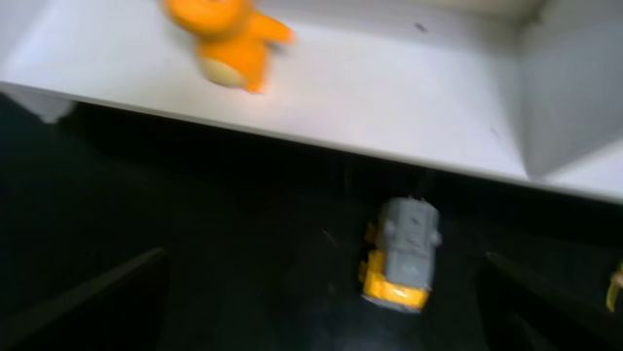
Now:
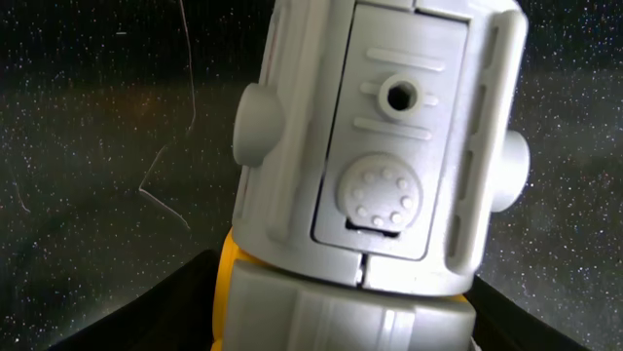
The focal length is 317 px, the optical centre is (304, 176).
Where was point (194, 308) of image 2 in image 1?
on the gripper
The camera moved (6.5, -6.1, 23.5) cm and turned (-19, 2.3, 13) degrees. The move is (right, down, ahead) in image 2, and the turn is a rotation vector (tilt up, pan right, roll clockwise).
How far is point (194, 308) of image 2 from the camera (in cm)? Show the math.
Same point in image 1: it moves with the camera, so can't triangulate
Depth ≈ 6.7 cm
